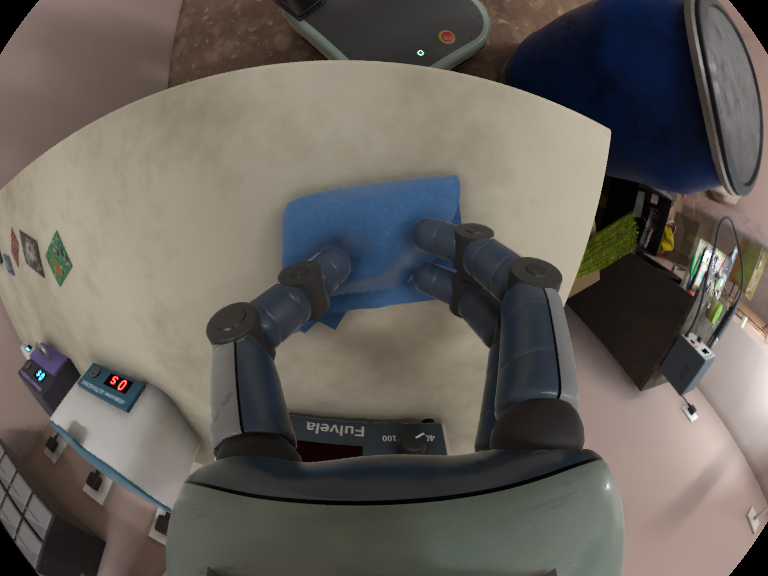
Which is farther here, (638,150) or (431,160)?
(638,150)

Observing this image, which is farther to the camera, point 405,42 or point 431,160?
point 405,42

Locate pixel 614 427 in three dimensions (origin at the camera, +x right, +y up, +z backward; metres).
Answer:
(0.705, -0.427, -0.536)

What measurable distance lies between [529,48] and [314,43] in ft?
2.047

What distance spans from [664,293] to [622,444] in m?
0.522

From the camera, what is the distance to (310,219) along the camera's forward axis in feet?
0.404

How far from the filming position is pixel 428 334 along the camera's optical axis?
0.181m

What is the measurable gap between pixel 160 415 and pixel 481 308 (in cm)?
32.8

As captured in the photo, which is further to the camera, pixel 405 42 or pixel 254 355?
pixel 405 42

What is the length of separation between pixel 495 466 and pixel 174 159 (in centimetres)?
19.7

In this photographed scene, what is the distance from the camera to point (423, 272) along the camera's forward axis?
12.5cm

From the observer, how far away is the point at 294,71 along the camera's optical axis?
0.101m

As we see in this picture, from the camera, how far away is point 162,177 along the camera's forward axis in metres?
0.121

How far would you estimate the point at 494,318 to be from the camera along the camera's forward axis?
94 millimetres

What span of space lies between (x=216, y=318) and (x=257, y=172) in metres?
0.087

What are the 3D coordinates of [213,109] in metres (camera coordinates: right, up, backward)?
(-0.094, 0.099, -0.106)

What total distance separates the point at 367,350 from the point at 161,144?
0.651 ft

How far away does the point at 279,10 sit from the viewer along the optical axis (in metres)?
0.591

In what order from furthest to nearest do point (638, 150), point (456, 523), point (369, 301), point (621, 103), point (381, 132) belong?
point (638, 150) > point (621, 103) > point (369, 301) > point (381, 132) > point (456, 523)

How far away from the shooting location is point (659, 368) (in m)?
0.549

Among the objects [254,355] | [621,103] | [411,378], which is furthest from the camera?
[621,103]

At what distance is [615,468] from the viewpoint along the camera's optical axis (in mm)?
417

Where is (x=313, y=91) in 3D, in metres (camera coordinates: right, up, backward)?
(-0.035, 0.098, -0.108)
